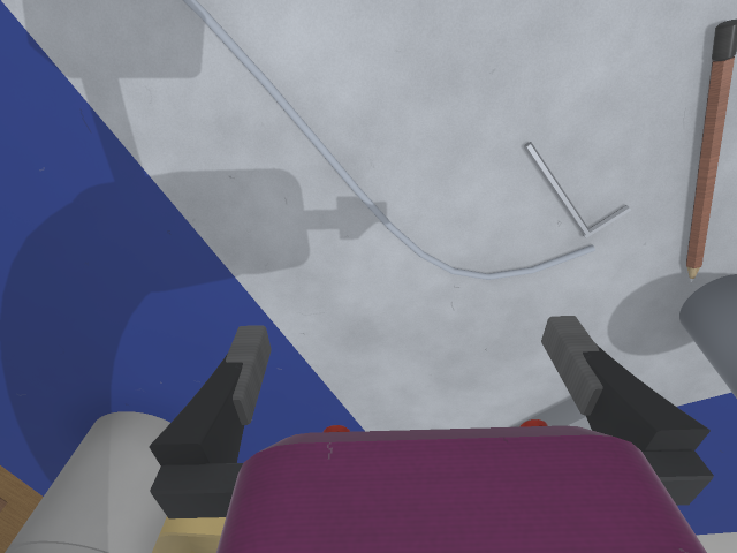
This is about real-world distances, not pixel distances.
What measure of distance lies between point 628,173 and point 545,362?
0.144 meters

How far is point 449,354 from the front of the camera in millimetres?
278

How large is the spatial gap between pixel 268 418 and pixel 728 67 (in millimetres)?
362

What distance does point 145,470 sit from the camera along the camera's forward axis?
292 mm

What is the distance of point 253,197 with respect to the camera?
21.0cm

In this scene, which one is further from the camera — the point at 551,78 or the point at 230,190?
the point at 230,190

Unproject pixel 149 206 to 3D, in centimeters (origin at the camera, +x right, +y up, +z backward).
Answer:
(-12.5, 4.0, -21.5)

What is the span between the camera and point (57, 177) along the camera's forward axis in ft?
0.674

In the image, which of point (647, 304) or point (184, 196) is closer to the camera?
point (184, 196)

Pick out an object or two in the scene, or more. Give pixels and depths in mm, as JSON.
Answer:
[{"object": "pencil", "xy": [712, 139], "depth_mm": 184}, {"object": "mug", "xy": [101, 493], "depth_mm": 267}, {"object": "hex key", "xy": [564, 198], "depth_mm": 205}]

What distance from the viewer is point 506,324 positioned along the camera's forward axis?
0.857 ft

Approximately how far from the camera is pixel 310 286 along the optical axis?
244mm

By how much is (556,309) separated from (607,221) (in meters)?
0.067

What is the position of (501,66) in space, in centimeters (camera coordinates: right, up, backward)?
(6.1, 9.7, -17.3)

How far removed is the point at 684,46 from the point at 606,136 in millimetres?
44

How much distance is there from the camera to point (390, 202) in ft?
0.693

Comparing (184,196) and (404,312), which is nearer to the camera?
(184,196)

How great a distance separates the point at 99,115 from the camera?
18.7cm
